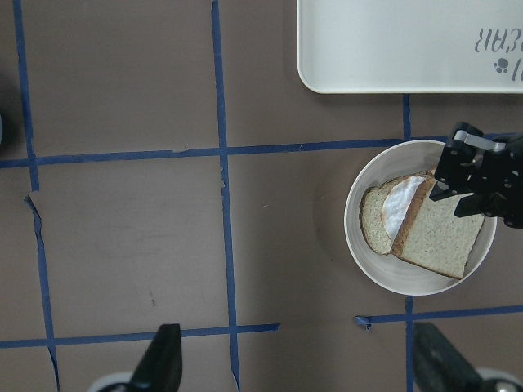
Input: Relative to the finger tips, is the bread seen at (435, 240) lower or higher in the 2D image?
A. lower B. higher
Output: B
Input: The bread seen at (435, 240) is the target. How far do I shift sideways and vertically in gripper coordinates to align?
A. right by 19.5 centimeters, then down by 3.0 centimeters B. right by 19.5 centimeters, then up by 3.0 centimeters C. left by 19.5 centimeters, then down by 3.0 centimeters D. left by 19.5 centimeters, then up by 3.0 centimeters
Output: A
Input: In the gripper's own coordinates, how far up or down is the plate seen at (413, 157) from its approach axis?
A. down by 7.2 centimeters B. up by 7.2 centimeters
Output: B
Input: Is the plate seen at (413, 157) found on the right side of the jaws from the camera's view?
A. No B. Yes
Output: B
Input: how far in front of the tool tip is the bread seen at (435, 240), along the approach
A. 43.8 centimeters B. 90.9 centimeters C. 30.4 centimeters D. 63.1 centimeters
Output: C
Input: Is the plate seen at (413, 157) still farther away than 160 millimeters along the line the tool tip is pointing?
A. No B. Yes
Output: B
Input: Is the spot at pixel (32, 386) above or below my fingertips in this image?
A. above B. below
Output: B
